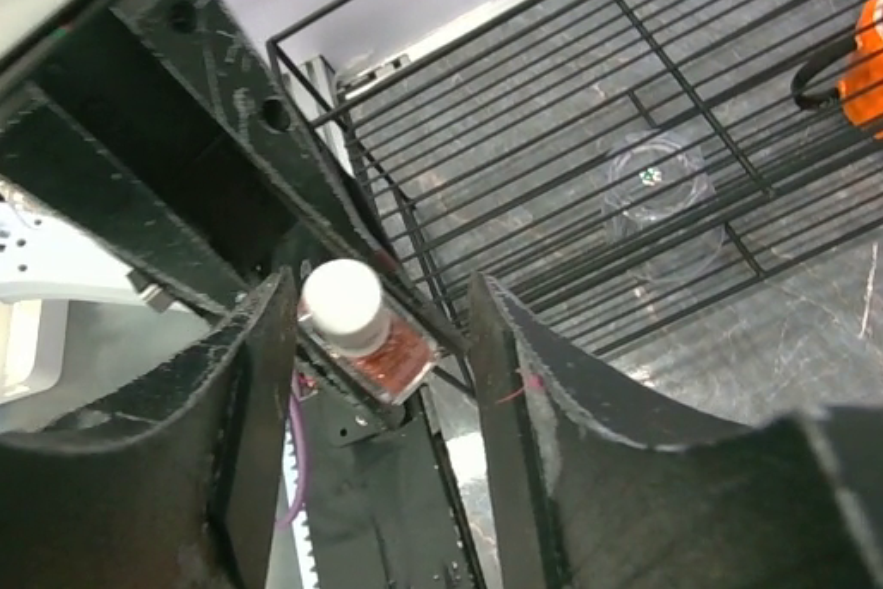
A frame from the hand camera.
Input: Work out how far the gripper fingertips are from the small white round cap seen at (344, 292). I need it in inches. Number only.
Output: 0.6
